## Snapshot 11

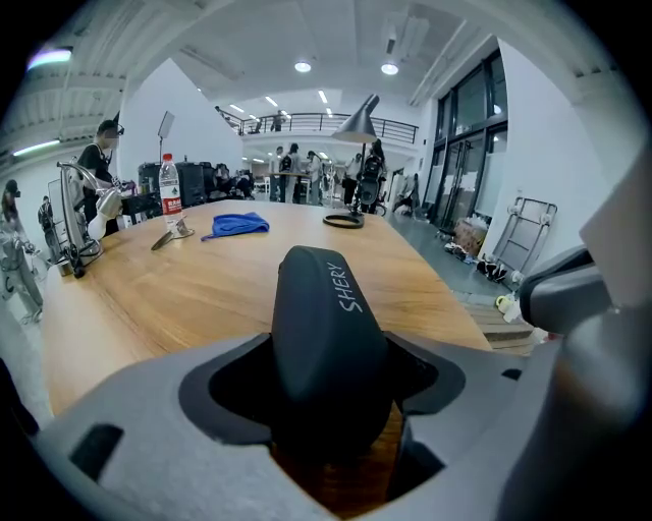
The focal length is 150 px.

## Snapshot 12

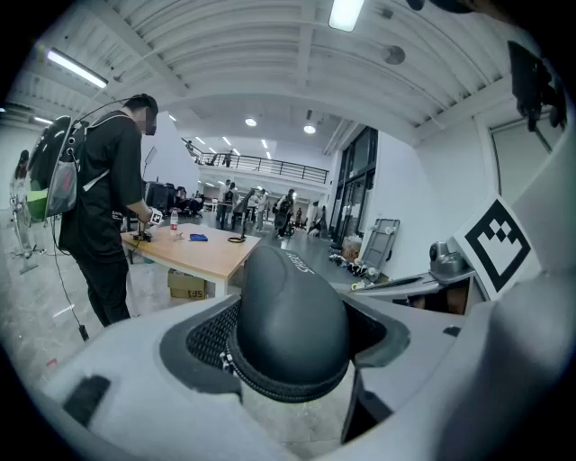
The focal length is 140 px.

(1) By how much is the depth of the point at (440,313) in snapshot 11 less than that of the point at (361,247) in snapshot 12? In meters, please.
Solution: 2.73 m
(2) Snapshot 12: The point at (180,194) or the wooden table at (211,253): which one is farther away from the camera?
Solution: the point at (180,194)
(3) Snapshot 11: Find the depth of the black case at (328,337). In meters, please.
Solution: roughly 0.09 m
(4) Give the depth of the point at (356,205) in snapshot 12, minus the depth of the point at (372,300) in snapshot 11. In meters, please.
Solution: 3.93 m
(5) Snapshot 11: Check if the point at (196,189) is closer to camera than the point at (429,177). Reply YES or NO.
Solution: YES
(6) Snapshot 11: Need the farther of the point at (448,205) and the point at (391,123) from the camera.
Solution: the point at (391,123)
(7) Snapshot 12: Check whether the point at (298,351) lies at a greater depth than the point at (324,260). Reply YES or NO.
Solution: NO
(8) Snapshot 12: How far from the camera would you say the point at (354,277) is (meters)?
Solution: roughly 2.19 m
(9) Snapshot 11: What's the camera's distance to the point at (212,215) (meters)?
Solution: roughly 0.51 m
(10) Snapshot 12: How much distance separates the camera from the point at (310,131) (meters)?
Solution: roughly 5.39 m
